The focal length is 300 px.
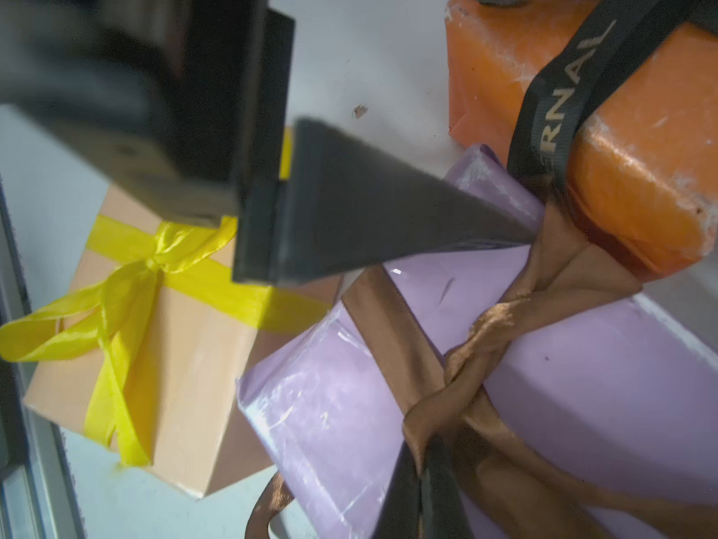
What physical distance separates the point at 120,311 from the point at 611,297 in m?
0.199

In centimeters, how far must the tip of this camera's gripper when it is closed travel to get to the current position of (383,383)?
1.9

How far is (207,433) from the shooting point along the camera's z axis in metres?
0.141

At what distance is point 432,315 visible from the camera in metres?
0.098

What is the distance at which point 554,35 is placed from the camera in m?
0.102

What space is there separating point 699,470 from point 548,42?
0.436ft

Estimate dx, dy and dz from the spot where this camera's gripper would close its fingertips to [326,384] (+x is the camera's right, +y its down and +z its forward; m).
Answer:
(-0.023, -0.016, 0.012)

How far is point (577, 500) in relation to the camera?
7.5 centimetres

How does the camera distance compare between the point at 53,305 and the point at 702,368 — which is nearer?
the point at 702,368

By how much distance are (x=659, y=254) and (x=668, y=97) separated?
4.8 centimetres

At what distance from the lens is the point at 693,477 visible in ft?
0.229

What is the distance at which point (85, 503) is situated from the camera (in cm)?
23.4

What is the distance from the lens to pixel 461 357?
0.291 ft

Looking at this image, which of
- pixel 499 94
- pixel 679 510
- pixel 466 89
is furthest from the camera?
pixel 466 89

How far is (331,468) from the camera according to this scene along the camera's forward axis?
0.325 feet

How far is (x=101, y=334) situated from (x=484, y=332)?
168mm

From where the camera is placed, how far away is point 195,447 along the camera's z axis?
0.141 metres

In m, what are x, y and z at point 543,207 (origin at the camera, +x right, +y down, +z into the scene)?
(0.061, -0.019, 0.093)

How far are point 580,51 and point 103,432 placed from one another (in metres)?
0.245

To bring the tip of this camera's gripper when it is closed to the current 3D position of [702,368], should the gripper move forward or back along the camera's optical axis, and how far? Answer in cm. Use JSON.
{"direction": "back", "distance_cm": 2.0}

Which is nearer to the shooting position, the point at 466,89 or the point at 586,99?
the point at 586,99

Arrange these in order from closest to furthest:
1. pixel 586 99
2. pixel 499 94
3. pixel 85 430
pixel 586 99 < pixel 499 94 < pixel 85 430

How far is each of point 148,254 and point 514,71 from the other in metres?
0.182

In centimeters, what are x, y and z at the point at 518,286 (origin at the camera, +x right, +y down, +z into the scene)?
(5.0, 0.5, 8.9)

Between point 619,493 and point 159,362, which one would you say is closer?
point 619,493

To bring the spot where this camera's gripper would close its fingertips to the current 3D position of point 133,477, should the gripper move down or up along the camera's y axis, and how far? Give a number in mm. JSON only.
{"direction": "down", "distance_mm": 81}

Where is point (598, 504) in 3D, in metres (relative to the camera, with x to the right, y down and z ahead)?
(0.066, 0.060, 0.074)
